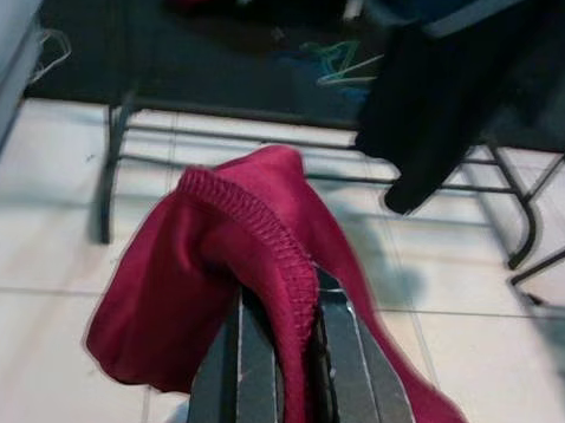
Quick one: pixel (316,245) or pixel (395,278), which is farther out from the camera? Tell me briefly.
Answer: That's pixel (395,278).
Which is nearer to us in this shot, pixel (500,303) or pixel (232,319)? Tell me briefly.
Answer: Pretty sure it's pixel (232,319).
Is pixel (436,317) less than 2000mm from the camera? (yes/no)
Answer: yes
